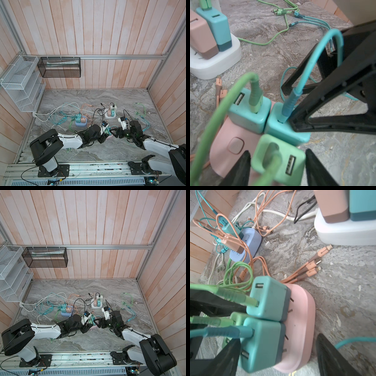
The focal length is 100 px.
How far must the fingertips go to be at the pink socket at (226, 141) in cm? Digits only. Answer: 5.4
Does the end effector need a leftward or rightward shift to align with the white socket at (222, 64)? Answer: left
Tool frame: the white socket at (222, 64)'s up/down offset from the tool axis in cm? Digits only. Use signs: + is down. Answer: -5.1
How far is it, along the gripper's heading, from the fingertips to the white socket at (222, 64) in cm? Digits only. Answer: 12.3
